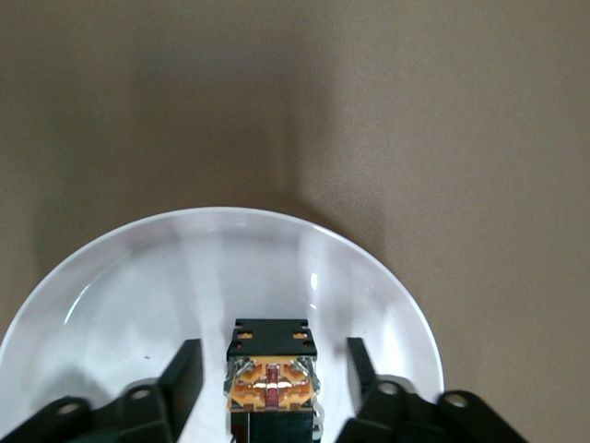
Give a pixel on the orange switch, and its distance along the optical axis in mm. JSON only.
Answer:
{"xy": [272, 370], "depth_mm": 134}

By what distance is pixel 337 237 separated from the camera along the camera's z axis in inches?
5.24

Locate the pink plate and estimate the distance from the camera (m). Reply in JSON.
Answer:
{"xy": [110, 278], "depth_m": 0.144}

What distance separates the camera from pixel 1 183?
0.14 meters

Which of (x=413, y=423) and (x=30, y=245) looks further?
(x=30, y=245)

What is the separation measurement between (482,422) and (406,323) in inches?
2.32

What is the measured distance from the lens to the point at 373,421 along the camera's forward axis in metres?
0.09

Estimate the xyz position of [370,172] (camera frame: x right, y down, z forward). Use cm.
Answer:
(3.0, -2.1, 14.8)

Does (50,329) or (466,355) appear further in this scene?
(466,355)

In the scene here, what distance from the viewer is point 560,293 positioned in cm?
16.7

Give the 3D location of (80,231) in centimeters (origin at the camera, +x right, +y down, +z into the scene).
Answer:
(-8.9, 0.3, 14.5)

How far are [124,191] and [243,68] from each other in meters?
0.07

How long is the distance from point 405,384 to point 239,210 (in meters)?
0.10

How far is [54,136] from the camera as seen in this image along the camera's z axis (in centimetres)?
13.6

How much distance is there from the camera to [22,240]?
0.14m

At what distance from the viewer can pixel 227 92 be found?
13.7cm

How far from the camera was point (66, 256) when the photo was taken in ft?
0.48

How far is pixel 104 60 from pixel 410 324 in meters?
0.16
